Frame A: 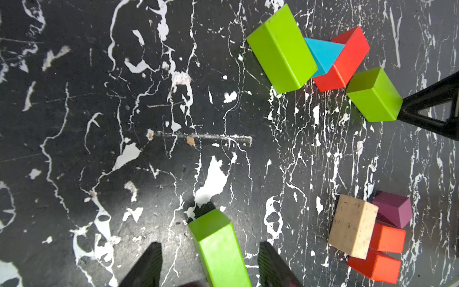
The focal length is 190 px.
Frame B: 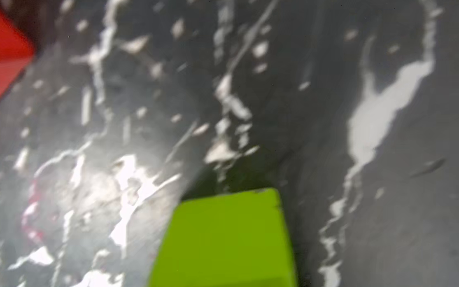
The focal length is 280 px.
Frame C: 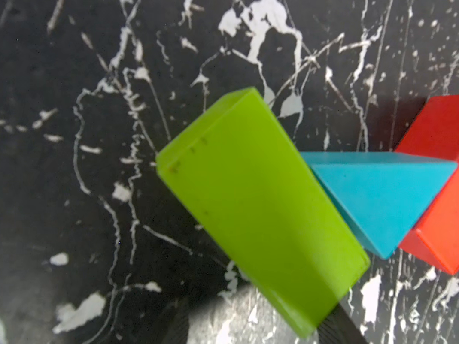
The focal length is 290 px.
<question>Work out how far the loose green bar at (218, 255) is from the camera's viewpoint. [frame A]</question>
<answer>Around 0.140m.</answer>
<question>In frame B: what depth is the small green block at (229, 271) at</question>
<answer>0.058m from the camera.</answer>
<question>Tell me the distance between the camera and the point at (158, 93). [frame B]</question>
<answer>Its depth is about 0.072m.</answer>
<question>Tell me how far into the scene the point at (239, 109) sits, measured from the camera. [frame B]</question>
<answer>I'd estimate 0.072m.</answer>
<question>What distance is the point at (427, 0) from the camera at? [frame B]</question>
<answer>Roughly 0.060m from the viewpoint.</answer>
